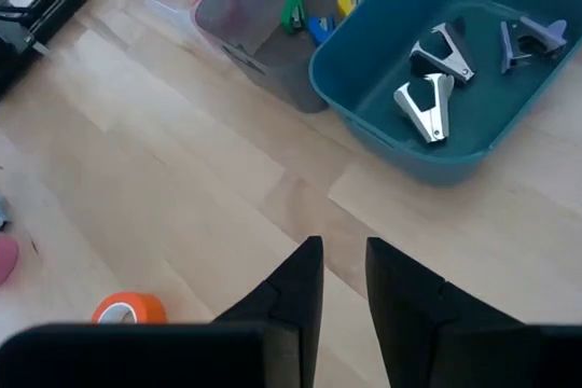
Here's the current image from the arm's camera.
need to line up on the orange roll at (137, 305), how much each way
I need it in centimeters.
16.3 centimetres to the left, 14.2 centimetres down.
Say how the jaws should travel, in their own frame, to arrive at the teal bin at (360, 69). I need it in centimeters.
2.9 centimetres to the right, 4.9 centimetres up, 22.6 centimetres forward.
What's the approach distance from the fingertips to the orange roll at (137, 305)? I need it in centimeters.
15.2 centimetres.
